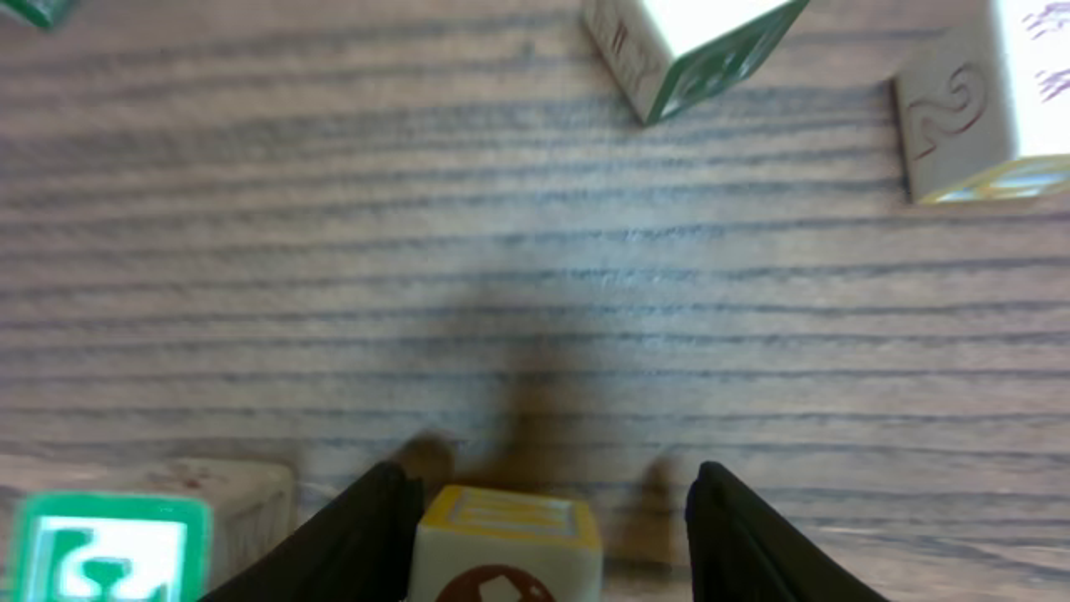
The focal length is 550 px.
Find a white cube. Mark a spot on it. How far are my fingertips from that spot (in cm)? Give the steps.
Where the fingertips would meet: pixel (530, 494), depth ≈ 9.5 cm
White cube: pixel (507, 544), depth ≈ 7.7 cm
Ahead = object depth - fingertip depth = 7.7 - 9.5 = -1.8 cm
Right of the fingertips ≈ -0.3 cm
Down from the fingertips ≈ 0.1 cm
Straight-line distance = √(ahead² + right² + down²) = √((-1.8)² + (-0.3)² + 0.1²) = 1.8 cm
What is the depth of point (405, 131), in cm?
12.2
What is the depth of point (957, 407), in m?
0.114
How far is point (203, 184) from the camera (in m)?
0.122
